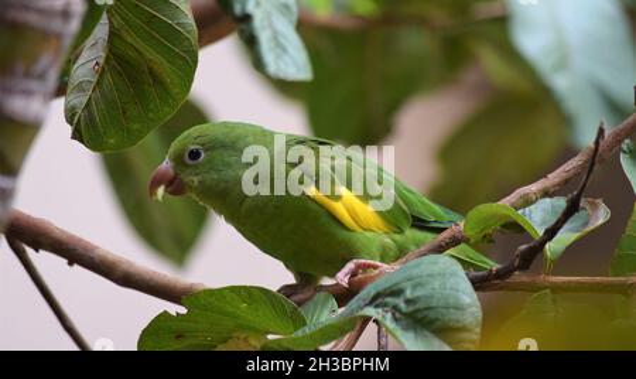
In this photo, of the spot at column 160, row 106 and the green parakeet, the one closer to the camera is the spot at column 160, row 106.
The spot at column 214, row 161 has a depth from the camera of 87 centimeters.
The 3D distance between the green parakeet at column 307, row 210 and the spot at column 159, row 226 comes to 20 centimeters.
